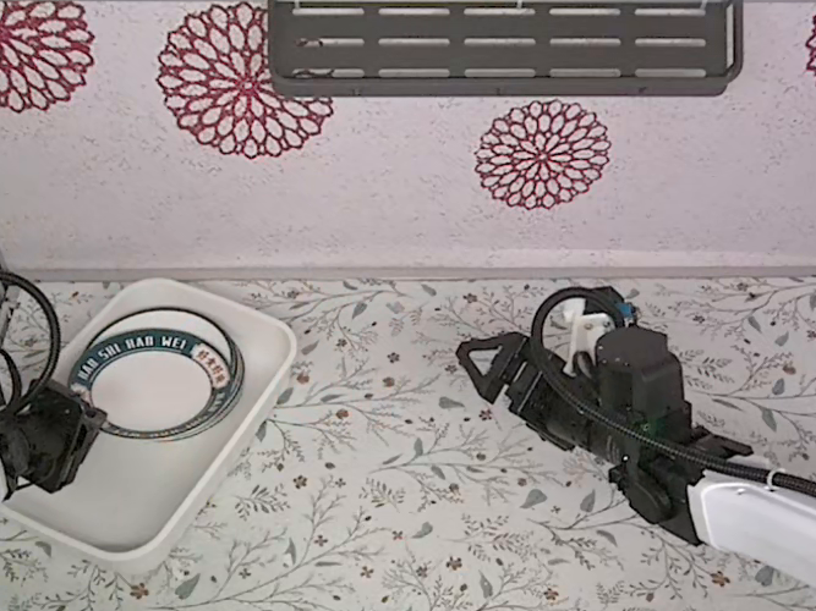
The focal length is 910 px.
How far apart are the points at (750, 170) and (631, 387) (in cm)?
60.9
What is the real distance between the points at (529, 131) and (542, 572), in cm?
53.7
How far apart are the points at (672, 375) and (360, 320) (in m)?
0.56
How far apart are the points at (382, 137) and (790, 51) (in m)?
0.48
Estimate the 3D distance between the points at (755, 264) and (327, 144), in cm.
62.9
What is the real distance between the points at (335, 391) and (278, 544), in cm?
21.9
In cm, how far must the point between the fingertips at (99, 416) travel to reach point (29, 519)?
13.4
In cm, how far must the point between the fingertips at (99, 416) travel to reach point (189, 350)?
14.1
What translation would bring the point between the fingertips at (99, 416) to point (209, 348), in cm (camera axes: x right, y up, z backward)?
10.3, 7.5, -9.0
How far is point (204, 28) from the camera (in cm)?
101.1
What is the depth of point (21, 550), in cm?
97.8
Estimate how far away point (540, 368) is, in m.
0.80
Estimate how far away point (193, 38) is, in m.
1.02
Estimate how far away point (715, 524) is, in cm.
65.3
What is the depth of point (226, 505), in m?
1.02
